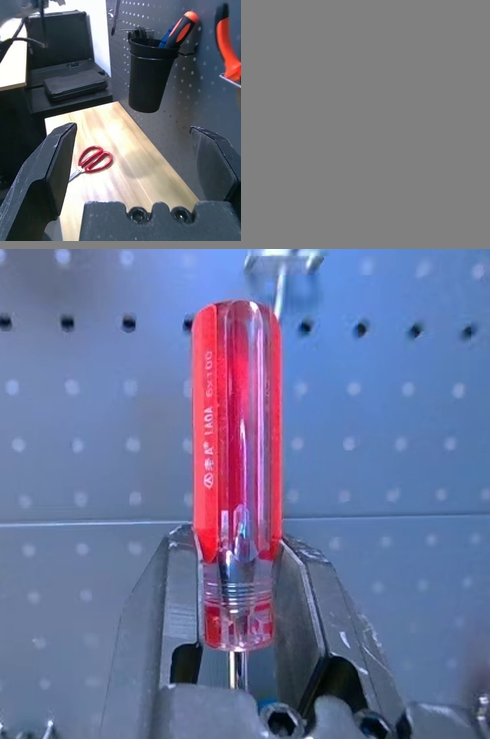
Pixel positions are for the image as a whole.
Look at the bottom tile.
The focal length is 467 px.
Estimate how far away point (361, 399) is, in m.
0.205
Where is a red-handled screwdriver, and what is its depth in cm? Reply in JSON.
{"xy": [235, 474], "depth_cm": 12.3}
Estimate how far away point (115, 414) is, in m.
0.204
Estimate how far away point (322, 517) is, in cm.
22.2
